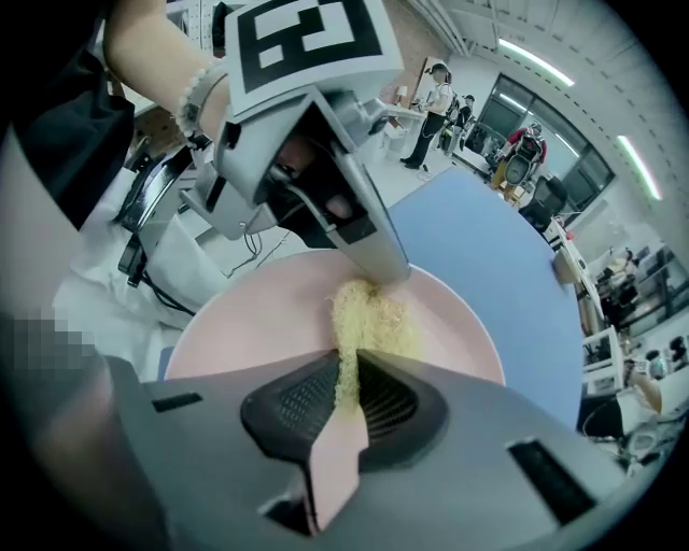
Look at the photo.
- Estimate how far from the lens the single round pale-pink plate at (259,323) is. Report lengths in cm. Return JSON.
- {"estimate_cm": 11.3}
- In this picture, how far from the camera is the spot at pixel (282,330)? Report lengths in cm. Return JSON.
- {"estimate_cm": 12.0}
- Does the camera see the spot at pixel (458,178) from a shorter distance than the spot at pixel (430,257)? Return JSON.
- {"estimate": false}
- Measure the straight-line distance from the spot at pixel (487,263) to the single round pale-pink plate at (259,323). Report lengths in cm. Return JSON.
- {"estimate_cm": 29.7}
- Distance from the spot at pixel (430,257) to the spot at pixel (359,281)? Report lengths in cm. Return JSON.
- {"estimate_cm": 10.5}
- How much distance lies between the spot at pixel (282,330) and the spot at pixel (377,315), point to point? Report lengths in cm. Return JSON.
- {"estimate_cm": 7.7}
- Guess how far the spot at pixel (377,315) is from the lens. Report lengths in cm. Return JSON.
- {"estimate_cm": 12.7}
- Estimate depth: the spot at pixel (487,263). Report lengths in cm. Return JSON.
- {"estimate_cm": 20.3}
